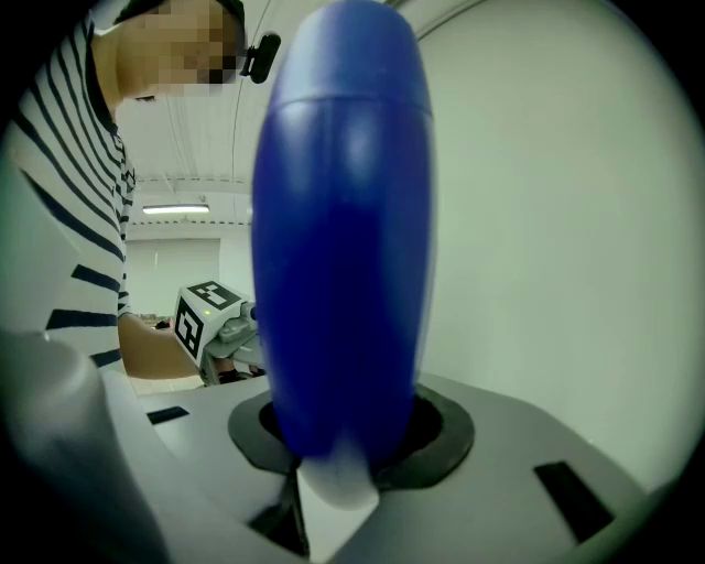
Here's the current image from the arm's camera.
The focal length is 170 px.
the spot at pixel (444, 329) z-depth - 0.48 m.
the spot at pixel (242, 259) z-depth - 3.77 m.
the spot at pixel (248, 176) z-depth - 2.09 m.
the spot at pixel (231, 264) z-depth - 3.64 m.
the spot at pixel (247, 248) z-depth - 3.87 m.
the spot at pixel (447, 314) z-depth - 0.48 m.
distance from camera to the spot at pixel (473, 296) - 0.41 m.
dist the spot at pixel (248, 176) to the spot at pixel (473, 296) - 3.08 m.
